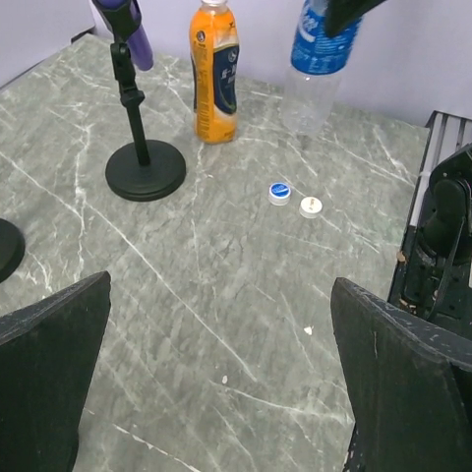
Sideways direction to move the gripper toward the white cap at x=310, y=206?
right

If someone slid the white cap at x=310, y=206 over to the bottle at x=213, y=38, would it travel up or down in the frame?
up

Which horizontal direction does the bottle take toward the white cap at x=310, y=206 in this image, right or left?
right

